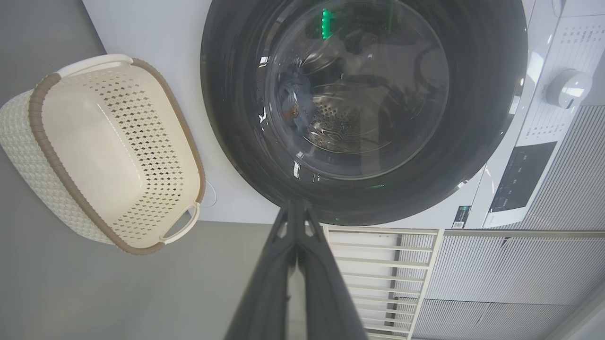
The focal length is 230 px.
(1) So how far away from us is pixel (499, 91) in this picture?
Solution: About 0.303 meters.
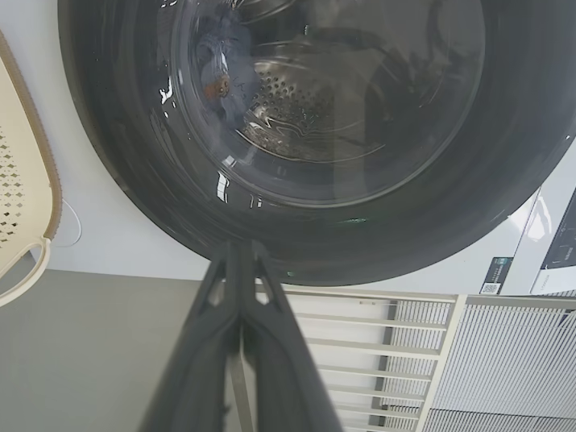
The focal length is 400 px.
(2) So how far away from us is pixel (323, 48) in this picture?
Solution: About 0.383 meters.
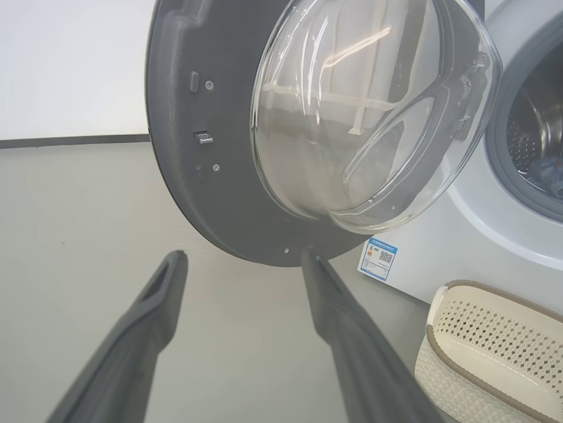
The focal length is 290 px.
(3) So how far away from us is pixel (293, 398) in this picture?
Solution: About 0.504 meters.
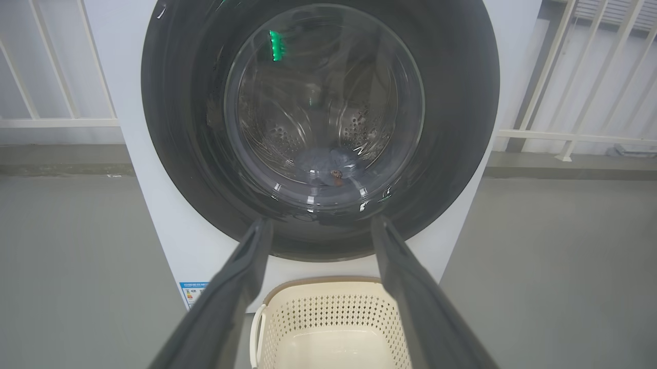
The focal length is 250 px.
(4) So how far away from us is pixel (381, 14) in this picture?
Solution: About 0.297 meters.
